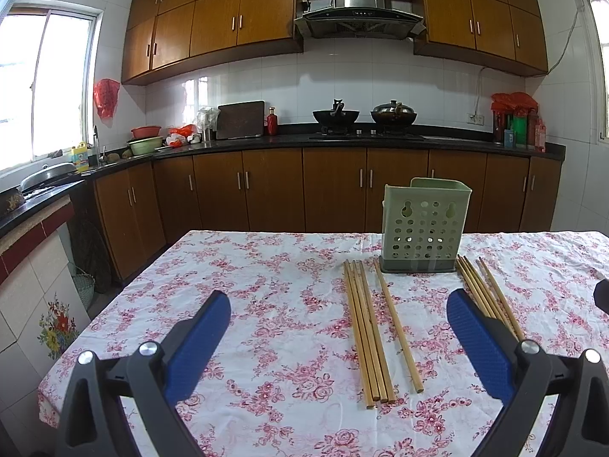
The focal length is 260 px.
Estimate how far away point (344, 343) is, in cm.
26.7
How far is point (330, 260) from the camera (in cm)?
44.4
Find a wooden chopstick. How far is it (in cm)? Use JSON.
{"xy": [382, 282], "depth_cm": 37.3}
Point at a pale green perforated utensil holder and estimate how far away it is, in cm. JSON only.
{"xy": [425, 214], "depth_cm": 36.8}
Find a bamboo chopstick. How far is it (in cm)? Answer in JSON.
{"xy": [352, 301], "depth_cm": 33.4}
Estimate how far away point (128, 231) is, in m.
1.27
